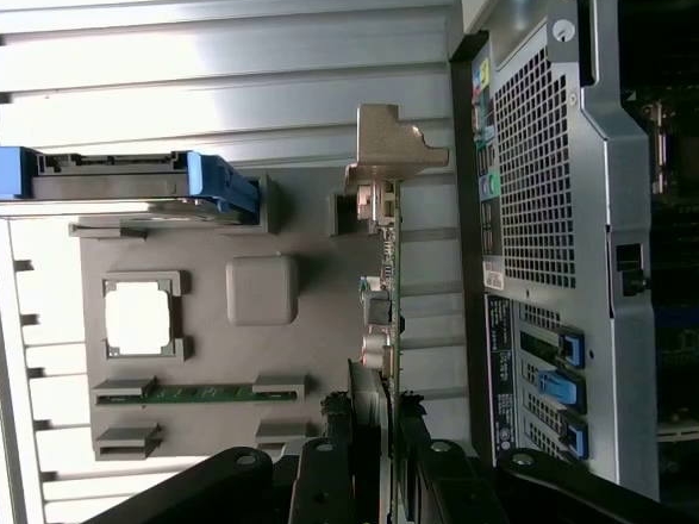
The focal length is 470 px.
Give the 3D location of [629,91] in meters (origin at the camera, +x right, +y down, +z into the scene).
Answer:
(0.192, -0.117, 0.323)

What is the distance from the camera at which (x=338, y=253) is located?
0.337 m

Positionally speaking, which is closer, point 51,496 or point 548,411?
point 548,411

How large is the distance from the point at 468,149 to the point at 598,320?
170 mm

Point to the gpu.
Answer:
(387, 282)

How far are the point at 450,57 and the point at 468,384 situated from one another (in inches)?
8.91

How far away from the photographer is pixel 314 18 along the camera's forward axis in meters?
0.336

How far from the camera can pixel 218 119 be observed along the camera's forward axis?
1.110 feet

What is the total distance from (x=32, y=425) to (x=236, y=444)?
0.156 meters

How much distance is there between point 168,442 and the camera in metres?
0.337

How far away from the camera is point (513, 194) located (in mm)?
268

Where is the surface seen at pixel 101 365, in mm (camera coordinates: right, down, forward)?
(-178, 74, 332)

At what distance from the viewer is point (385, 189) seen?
0.486 feet

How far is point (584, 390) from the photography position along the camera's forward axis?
20.0cm

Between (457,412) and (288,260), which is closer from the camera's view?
(288,260)

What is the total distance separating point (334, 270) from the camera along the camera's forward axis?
0.338 metres

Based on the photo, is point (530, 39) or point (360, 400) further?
point (530, 39)

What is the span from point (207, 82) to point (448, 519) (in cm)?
33.4
